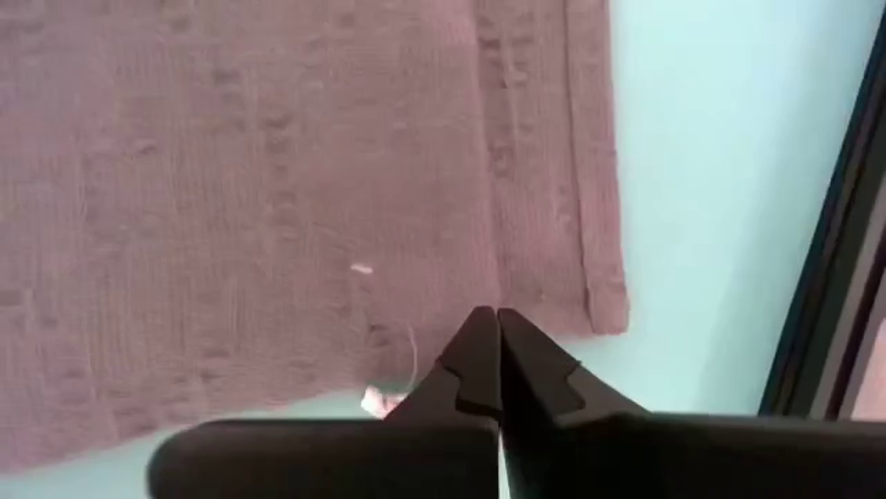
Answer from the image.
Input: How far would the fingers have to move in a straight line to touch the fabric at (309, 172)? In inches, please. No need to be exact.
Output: 2 in
